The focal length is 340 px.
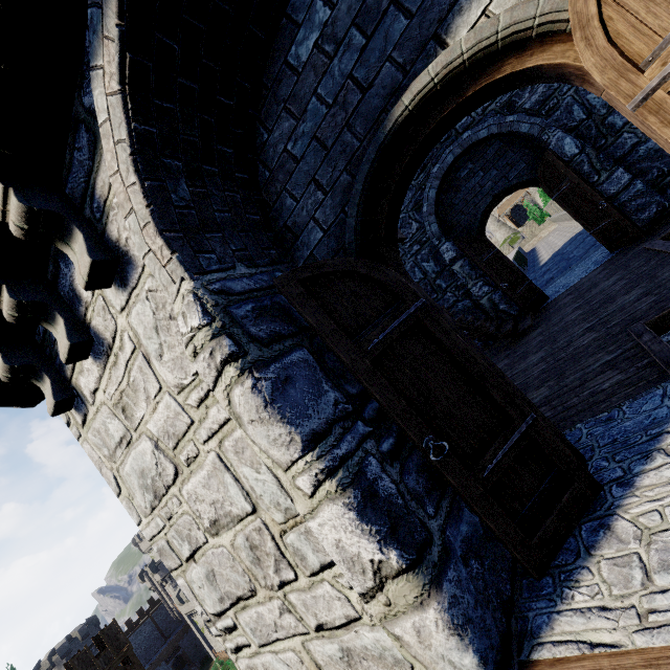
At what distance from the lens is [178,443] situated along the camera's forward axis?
2.88 m

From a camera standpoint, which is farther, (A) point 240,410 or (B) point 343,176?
(B) point 343,176

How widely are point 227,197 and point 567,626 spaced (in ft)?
11.5

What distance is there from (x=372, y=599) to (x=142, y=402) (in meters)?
2.39

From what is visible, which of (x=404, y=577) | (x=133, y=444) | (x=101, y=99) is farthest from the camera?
(x=133, y=444)

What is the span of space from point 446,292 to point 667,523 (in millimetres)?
7838

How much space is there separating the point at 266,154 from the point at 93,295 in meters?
1.94

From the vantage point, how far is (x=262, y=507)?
2.55 metres

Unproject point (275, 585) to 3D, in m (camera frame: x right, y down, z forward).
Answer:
(-0.49, 2.06, 2.75)

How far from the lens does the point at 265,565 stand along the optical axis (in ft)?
9.02

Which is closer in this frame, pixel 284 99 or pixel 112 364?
pixel 284 99

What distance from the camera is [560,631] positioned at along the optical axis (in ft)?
5.79

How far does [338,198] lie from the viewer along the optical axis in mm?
2736

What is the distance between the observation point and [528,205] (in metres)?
35.4

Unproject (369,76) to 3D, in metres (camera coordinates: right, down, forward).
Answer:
(0.24, -1.83, 2.38)

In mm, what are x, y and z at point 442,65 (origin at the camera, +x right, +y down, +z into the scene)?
(656, -1647, 2047)

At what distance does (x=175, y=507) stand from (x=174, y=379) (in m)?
1.46

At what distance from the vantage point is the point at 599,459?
8.60 feet

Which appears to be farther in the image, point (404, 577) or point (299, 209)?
point (299, 209)

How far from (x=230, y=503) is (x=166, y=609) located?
83.1 metres

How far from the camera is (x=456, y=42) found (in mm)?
2004

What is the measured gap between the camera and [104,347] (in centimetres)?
306

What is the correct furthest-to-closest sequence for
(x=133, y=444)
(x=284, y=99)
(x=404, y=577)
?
(x=133, y=444) → (x=284, y=99) → (x=404, y=577)
